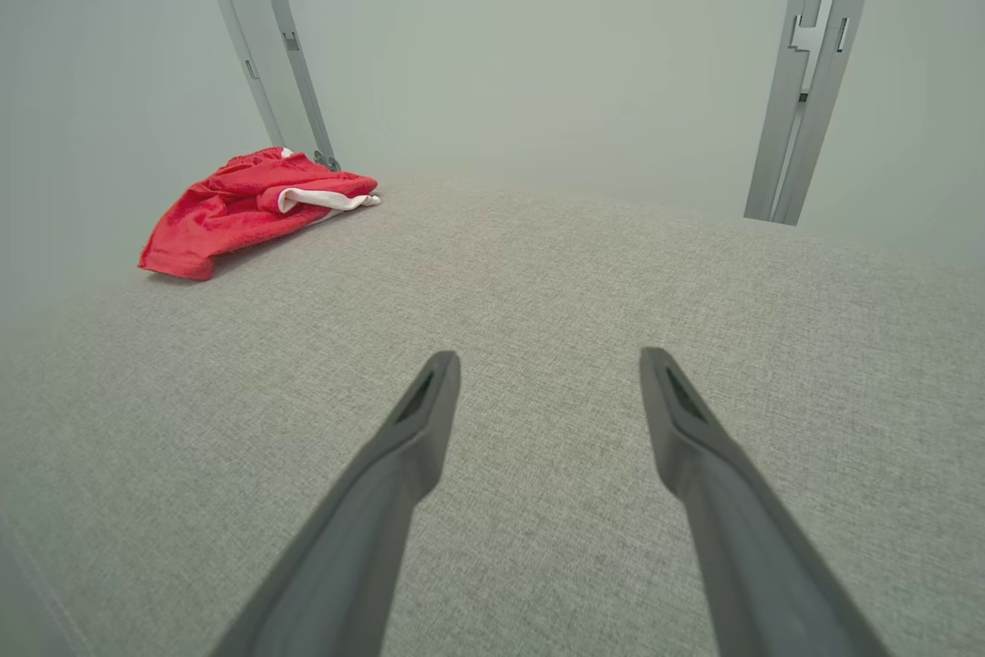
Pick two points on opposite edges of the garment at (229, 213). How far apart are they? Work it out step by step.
Real size ≈ 19.8 cm
Opposite edges: (139, 261), (323, 165)
Apparent size = √((323 - 139)² + (261 - 165)²) = 208 px
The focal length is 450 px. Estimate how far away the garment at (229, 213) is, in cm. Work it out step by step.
Distance from the camera = focal length · real size / apparent size = 450 · 19.8 / 208 = 42.8 cm
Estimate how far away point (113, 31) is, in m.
0.745
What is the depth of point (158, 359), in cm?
29.1
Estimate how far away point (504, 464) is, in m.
0.202
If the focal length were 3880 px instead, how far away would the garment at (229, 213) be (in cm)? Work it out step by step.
Distance from the camera = focal length · real size / apparent size = 3880 · 19.8 / 208 = 369.3 cm
